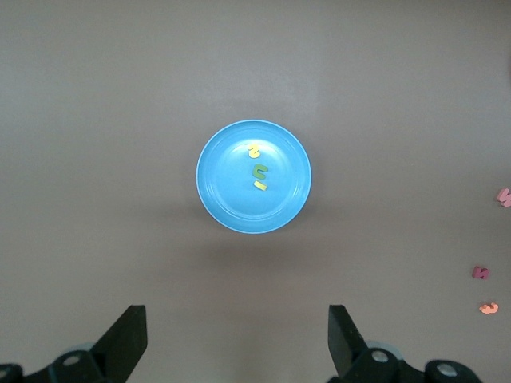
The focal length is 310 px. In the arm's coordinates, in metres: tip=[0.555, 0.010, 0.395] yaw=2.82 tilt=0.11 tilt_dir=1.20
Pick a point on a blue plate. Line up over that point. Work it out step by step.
Blue plate: at (230, 200)
Spot straight below the gripper: (253, 187)
Offset right in the picture ≈ -0.041 m
Offset up in the picture ≈ -0.023 m
Picture right, in the arm's axes = (cos(yaw), sin(yaw)) = (cos(2.82), sin(2.82)) = (-0.949, 0.316)
Picture up, in the arm's axes = (-sin(yaw), cos(yaw)) = (-0.316, -0.949)
Move = offset right * picture right + offset up * picture up = -0.041 * (-0.949, 0.316) + (-0.023) * (-0.316, -0.949) = (0.046, 0.009) m
New position = tip + move = (0.555, 0.010) + (0.046, 0.009) = (0.601, 0.019) m
Length of the move = sqrt(0.046^2 + 0.009^2) = 0.047 m
Lined up before the move (within 0.02 m)? 0.047 >= 0.02, so no
